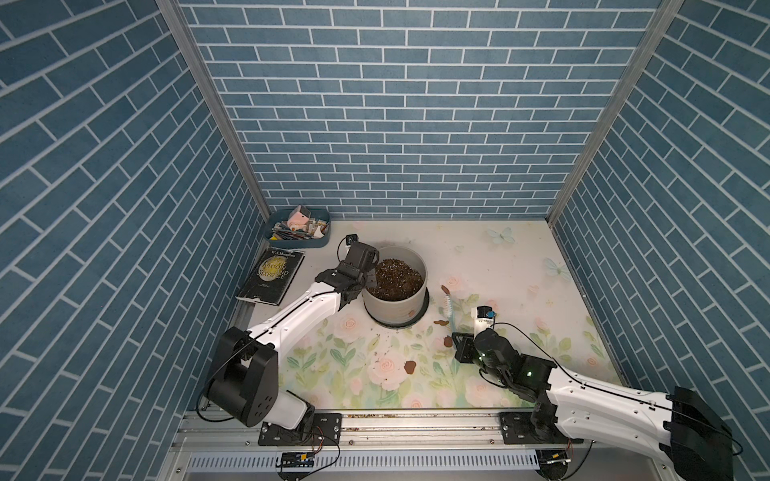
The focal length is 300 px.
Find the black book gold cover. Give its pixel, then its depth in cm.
(266, 283), 101.2 cm
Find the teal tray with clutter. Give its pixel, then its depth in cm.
(298, 227), 112.9 cm
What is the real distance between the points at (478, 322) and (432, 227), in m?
0.55
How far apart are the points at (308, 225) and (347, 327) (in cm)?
44.9
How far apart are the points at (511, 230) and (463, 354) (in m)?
0.66
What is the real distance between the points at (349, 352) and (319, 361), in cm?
8.9
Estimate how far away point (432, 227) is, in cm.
121.4
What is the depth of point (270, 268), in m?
1.05
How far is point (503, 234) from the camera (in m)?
1.19
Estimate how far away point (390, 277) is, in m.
0.93
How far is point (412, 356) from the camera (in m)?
0.87
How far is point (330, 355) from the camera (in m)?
0.88
